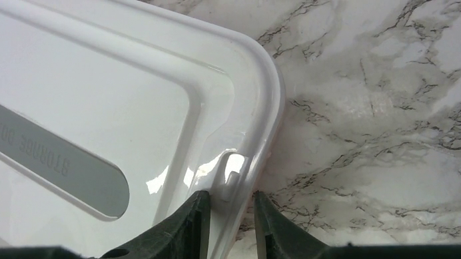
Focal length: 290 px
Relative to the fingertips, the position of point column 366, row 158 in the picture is higher.
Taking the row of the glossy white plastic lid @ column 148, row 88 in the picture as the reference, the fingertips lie below it.
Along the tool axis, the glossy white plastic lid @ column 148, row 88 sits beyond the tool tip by 4.9 cm.
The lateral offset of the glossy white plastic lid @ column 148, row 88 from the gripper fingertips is 4.5 cm to the left.
